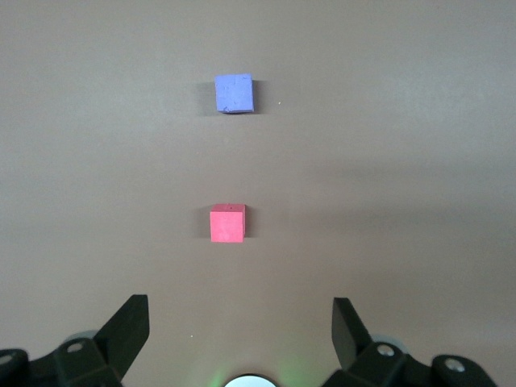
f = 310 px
(1) How wide do my fingers need to spread to hold the red-pink cube near (226, 217)? (Unit: cm) A rough figure will do.
Solution: around 6 cm
(2) distance from the purple-blue cube near (234, 88) to the red-pink cube near (226, 217)? (Unit: cm) A rough figure will do.
Solution: around 23 cm
(3) What's the camera's distance to the red-pink cube near (226, 217)? (Unit: cm) A rough figure will do.
Solution: around 58 cm
